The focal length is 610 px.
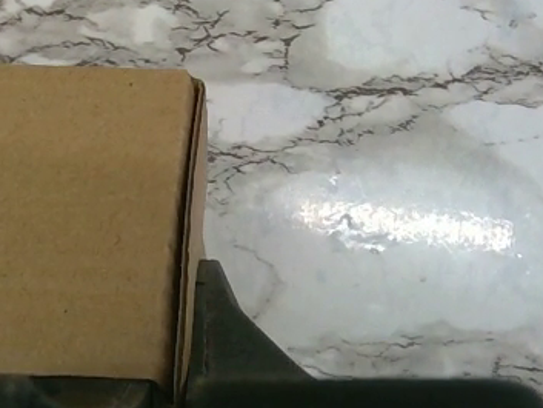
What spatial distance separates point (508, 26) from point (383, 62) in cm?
5.1

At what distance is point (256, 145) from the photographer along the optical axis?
23.5 cm

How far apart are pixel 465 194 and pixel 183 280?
0.565 feet

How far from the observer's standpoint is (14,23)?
0.23 metres

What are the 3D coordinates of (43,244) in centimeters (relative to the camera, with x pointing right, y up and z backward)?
(-3.3, -0.6, -8.5)

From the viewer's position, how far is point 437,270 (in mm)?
236

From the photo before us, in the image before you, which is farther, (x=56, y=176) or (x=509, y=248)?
(x=509, y=248)

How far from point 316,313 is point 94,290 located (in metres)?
0.16

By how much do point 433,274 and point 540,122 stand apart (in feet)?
0.24

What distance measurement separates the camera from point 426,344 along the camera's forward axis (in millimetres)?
233

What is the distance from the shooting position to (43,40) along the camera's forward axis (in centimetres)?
23.4

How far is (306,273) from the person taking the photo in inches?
9.15

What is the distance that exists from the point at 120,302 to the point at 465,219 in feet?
0.60

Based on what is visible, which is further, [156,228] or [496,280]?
[496,280]

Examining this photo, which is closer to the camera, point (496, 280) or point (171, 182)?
point (171, 182)

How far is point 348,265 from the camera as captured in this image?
9.20 inches

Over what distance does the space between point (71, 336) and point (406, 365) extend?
17.7 cm

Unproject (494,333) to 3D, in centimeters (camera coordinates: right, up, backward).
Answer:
(8.3, -4.8, -23.5)

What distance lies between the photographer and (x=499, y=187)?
24.0cm

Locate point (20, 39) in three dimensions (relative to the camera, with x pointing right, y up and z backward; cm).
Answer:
(-10.1, 6.6, -23.3)

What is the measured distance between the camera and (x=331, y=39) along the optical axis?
9.49 inches
